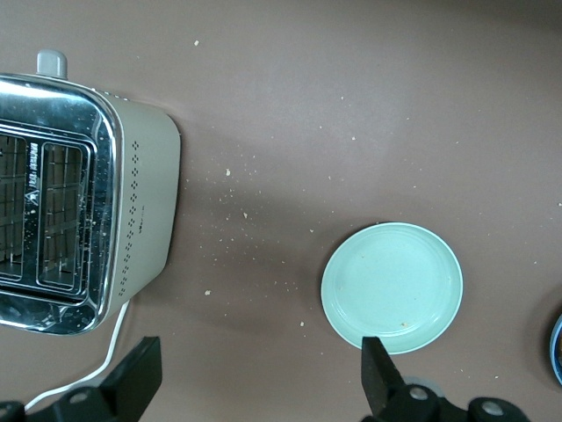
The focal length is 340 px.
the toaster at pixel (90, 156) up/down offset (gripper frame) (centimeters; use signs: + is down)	-10.2
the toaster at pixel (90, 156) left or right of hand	left
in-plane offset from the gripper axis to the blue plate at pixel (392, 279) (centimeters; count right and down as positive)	[+16.9, +6.0]
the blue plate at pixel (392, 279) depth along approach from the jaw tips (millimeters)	327
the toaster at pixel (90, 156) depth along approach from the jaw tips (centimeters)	14.8
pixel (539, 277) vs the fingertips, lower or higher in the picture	higher
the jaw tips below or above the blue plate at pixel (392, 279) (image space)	below
